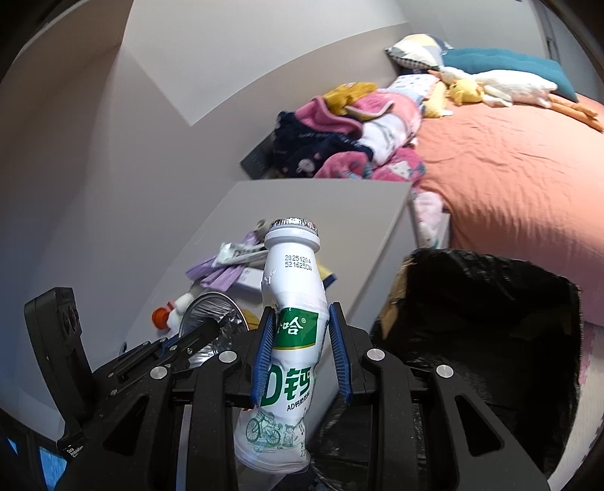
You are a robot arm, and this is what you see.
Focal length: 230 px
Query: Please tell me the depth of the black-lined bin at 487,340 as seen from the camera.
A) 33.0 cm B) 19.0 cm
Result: A
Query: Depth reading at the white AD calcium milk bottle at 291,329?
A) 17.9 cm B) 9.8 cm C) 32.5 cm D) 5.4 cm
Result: B
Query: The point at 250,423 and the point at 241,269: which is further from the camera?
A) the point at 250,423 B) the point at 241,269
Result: B
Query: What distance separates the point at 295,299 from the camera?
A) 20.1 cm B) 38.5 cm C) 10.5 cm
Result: C
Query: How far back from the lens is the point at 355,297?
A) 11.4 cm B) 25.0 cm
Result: B
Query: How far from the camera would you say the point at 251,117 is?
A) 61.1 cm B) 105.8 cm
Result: A
